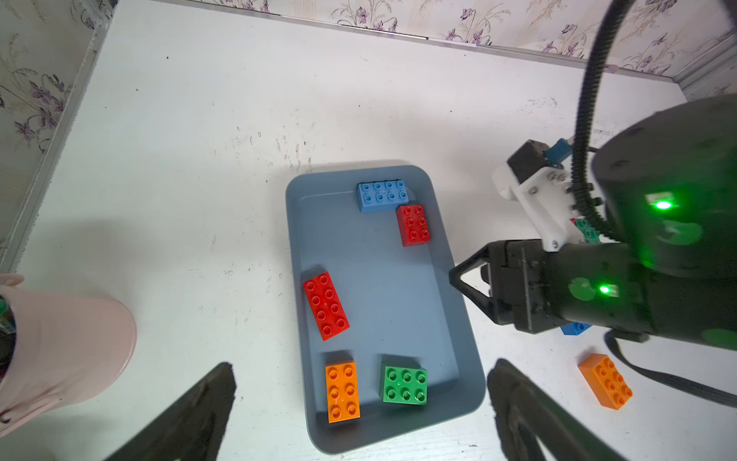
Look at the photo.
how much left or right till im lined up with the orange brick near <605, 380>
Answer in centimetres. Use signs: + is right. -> 29.5
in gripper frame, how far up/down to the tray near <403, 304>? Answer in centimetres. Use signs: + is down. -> 13.9
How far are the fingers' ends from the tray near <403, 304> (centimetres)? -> 23.6
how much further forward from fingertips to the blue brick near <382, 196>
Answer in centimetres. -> 26.0
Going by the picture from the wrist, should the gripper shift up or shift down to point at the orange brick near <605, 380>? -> down
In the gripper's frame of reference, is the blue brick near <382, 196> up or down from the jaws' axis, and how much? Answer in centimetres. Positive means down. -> 3.2
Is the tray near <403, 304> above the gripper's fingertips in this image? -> yes
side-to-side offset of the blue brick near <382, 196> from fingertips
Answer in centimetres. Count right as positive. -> 2.4
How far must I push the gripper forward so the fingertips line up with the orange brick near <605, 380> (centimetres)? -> 14.0
